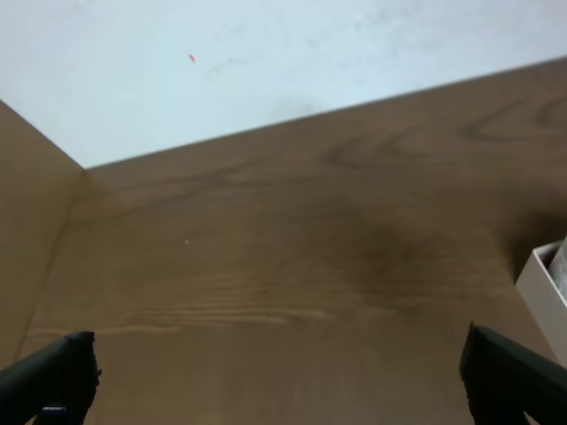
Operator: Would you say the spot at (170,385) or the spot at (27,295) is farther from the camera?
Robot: The spot at (27,295).
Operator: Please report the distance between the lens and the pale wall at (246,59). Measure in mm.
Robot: Approx. 572 millimeters.
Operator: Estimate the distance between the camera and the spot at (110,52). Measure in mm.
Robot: Approx. 562 millimeters.
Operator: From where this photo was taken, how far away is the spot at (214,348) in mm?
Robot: Approx. 506 millimeters.
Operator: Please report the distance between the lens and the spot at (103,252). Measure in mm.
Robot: Approx. 662 millimeters.
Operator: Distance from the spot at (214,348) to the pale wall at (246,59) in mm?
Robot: Approx. 417 millimeters.
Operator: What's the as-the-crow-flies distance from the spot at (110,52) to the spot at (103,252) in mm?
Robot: Approx. 330 millimeters.
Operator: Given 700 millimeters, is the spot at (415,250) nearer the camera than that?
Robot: Yes.
